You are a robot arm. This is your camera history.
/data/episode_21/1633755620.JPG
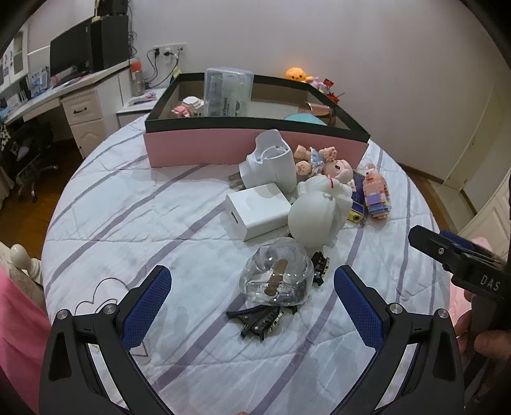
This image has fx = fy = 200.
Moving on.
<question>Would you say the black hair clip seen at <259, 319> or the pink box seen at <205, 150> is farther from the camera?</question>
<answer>The pink box is more distant.</answer>
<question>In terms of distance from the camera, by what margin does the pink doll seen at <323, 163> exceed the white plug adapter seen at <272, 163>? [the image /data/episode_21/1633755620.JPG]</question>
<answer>The pink doll seen at <323, 163> is farther by 32 millimeters.</answer>
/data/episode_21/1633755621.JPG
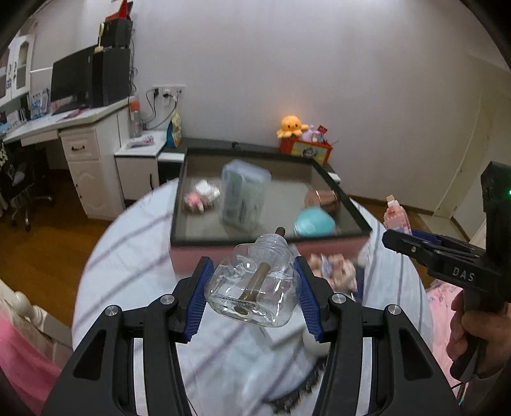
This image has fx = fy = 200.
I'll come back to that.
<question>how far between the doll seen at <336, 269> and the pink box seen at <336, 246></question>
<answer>33 millimeters or so.</answer>
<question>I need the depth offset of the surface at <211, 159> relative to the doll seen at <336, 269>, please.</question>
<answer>About 151 millimeters further away.</answer>
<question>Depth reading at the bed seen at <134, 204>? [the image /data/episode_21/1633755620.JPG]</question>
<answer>About 168 millimeters.</answer>
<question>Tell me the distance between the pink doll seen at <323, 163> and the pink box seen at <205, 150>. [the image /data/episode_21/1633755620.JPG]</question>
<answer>Best guess: 131 millimeters.</answer>
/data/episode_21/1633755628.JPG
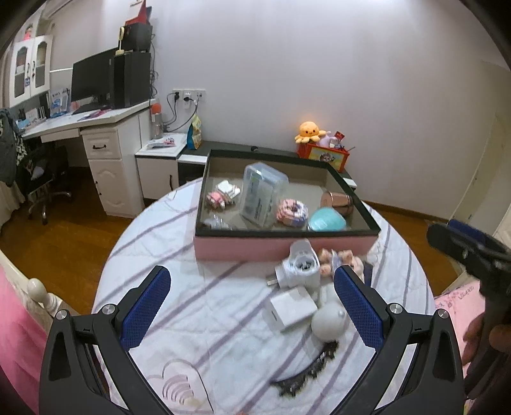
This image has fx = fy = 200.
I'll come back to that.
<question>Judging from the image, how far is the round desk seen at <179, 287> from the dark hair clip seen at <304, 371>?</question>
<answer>I get 175 millimeters.</answer>
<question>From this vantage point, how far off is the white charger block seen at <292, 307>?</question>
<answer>Looks like 198 millimeters.</answer>
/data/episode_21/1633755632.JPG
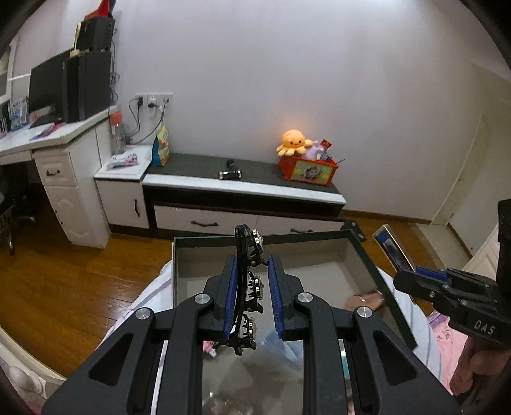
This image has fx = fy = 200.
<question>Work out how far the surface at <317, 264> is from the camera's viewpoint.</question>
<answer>I'd estimate 306 millimeters.</answer>
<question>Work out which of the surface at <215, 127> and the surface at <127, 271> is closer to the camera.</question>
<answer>Pretty sure it's the surface at <127, 271>.</answer>
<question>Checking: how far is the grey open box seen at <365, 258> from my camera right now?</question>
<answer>About 271 millimeters from the camera.</answer>
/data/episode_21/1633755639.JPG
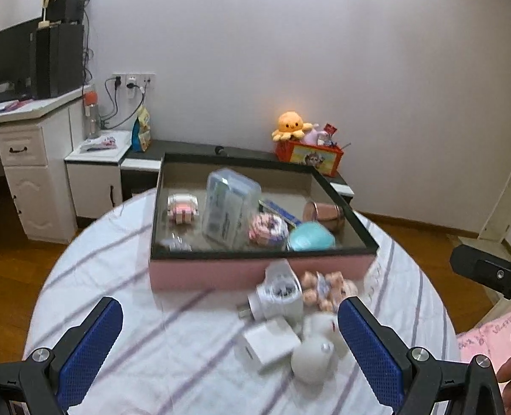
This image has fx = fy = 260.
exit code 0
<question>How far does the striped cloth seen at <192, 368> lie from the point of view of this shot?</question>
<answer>That's 195 millimeters.</answer>
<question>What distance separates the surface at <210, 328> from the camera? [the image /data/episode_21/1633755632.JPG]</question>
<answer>Looks like 64 millimeters.</answer>
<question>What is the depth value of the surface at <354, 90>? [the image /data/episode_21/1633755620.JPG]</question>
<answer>About 1189 millimeters.</answer>
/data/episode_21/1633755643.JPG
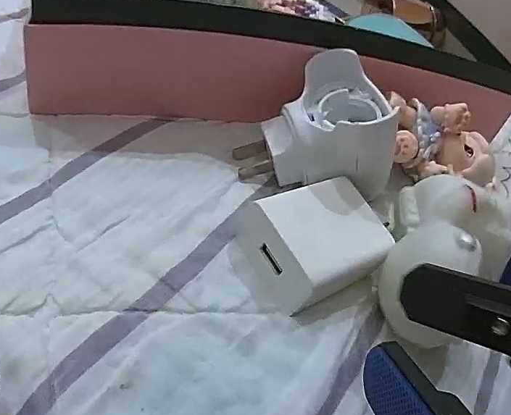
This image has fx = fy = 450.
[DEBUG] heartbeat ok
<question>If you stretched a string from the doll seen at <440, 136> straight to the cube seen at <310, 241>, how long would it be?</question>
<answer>Roughly 108 millimeters in a straight line.</answer>
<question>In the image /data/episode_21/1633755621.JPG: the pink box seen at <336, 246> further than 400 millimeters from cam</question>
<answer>No.</answer>
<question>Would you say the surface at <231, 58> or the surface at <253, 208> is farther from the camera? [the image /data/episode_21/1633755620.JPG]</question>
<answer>That's the surface at <231, 58>.</answer>
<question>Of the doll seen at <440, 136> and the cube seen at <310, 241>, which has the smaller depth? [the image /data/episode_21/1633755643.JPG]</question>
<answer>The cube is nearer.</answer>
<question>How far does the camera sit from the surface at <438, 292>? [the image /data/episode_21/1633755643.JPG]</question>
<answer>127 millimeters.</answer>
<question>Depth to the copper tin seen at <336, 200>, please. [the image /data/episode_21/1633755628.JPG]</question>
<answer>Its depth is about 337 millimeters.</answer>
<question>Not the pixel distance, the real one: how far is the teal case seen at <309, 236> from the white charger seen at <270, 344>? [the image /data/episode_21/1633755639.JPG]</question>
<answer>Roughly 157 millimeters.</answer>
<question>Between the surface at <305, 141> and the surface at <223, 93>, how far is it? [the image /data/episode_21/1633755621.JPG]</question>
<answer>I'd say 641 millimeters.</answer>
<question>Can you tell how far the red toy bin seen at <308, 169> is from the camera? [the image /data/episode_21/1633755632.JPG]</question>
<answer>That's 1136 millimeters.</answer>
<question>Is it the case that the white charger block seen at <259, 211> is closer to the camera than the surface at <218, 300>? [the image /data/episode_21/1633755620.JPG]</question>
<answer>No.</answer>
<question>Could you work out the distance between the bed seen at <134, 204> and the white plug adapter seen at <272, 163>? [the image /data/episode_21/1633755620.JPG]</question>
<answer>Close to 137 millimeters.</answer>
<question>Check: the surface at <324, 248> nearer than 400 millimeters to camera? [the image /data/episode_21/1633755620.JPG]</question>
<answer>Yes.</answer>
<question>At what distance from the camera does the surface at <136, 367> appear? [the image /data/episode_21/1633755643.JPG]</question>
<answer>It's 124 millimeters away.</answer>
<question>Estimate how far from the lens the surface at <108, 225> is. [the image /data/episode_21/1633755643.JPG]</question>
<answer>About 153 millimeters from the camera.</answer>
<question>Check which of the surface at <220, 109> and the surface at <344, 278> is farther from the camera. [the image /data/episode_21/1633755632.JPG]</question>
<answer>The surface at <220, 109> sits farther back.</answer>
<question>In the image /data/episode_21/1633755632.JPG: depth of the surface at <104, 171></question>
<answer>The depth is 837 millimeters.</answer>
